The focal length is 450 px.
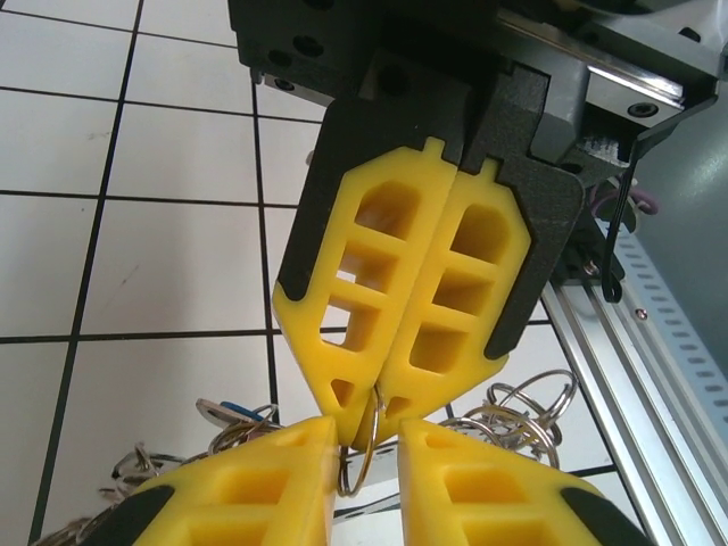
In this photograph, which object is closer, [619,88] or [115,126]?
[619,88]

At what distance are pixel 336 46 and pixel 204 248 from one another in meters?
0.215

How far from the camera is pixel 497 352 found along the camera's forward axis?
0.308ft

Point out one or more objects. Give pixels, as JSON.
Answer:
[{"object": "keys", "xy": [229, 413]}]

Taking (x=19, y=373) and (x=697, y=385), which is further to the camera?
(x=697, y=385)

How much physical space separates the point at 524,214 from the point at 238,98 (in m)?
0.347

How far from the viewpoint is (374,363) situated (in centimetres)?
9.1

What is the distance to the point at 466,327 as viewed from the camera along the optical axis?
9.3 centimetres

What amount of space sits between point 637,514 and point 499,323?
0.246 m

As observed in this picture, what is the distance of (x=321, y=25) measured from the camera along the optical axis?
0.087 metres

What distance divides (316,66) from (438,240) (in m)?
0.050

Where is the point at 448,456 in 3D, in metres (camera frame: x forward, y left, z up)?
(0.074, -0.014, -0.030)

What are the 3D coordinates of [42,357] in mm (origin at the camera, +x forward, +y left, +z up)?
(221, 159, -41)

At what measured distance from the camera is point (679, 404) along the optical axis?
1.012 feet

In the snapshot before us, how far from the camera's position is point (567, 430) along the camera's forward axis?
0.901 ft

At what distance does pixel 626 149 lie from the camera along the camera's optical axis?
112mm

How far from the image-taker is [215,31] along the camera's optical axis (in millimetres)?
427

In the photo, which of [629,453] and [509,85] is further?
[629,453]
